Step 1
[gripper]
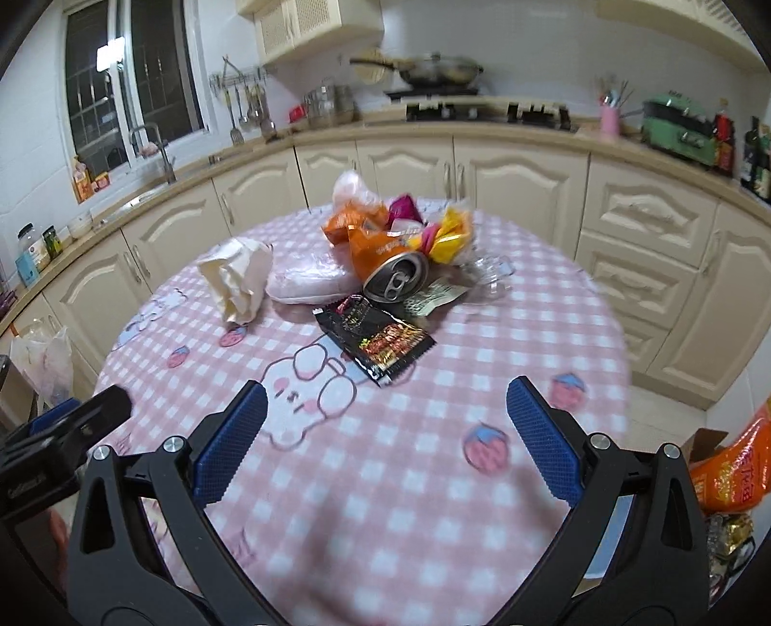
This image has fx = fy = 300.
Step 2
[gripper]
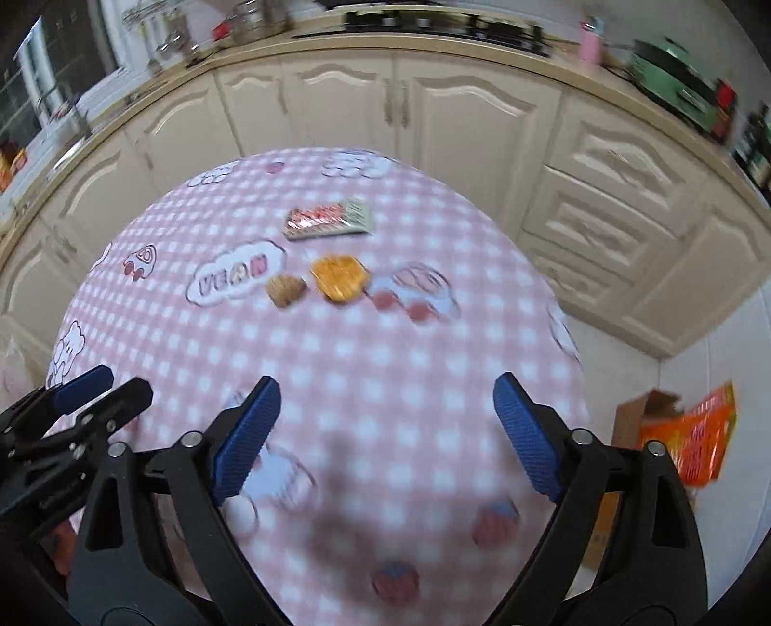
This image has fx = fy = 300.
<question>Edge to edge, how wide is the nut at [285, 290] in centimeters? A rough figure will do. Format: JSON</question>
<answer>{"answer_cm": 3}</answer>
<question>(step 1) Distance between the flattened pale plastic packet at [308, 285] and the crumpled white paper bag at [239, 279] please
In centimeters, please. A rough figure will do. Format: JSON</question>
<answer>{"answer_cm": 6}</answer>
